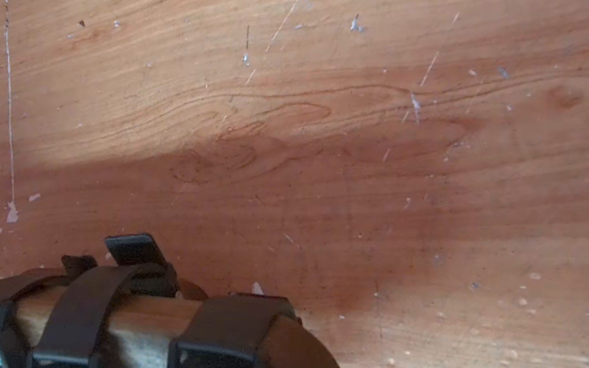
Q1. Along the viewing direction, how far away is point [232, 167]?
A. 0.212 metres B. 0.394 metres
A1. A

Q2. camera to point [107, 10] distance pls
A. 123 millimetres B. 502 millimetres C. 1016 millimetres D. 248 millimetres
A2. D

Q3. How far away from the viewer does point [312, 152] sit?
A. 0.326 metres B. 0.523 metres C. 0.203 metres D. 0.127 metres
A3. C

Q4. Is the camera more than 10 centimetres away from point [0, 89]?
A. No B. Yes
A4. B

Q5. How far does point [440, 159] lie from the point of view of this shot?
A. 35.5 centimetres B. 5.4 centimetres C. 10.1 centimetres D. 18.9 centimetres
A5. D

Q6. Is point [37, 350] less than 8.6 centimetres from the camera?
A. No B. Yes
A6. A

